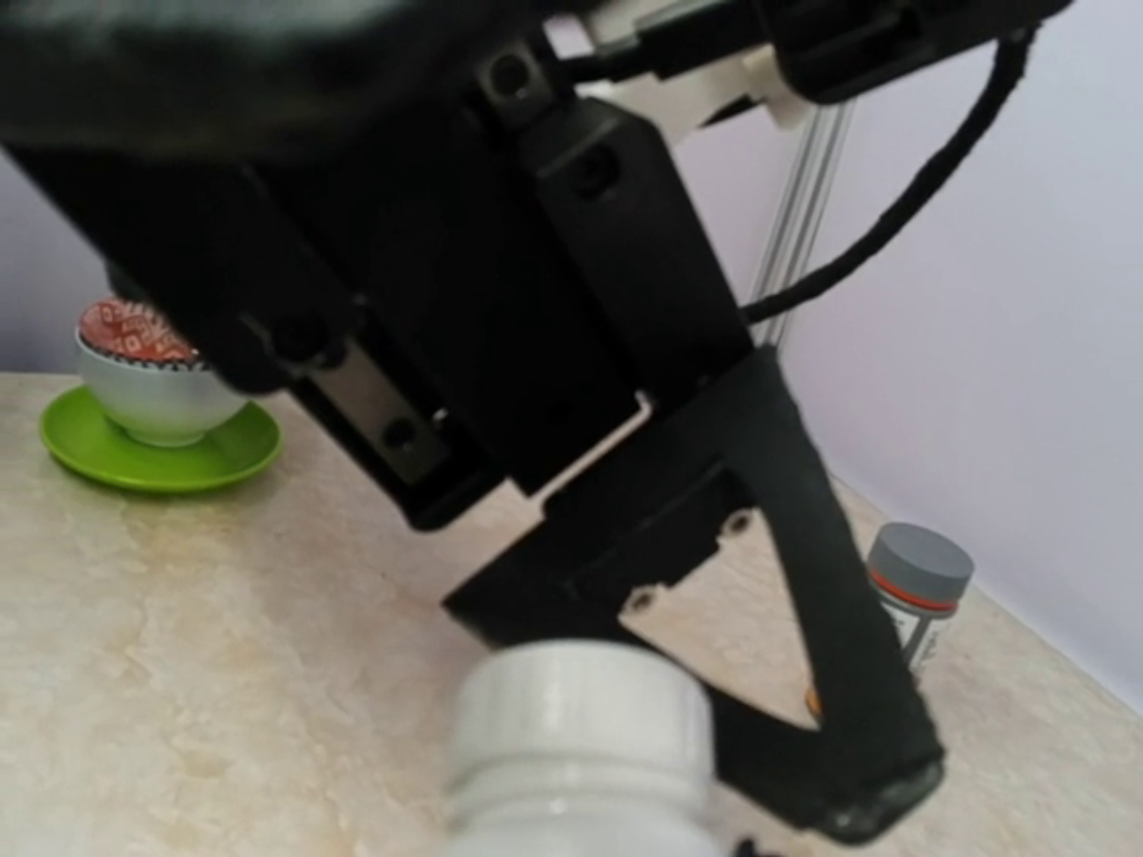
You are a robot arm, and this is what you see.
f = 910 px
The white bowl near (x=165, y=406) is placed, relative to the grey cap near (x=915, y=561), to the left in this shot.
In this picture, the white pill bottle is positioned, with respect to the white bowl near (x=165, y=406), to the right.
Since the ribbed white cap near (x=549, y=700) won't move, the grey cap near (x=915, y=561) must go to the left in the image to meet it.
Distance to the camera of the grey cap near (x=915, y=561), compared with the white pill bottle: farther.
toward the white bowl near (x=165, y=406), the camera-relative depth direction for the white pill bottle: farther
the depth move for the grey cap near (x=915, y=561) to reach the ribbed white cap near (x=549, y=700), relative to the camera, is closer
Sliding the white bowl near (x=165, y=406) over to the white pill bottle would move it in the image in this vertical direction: down.
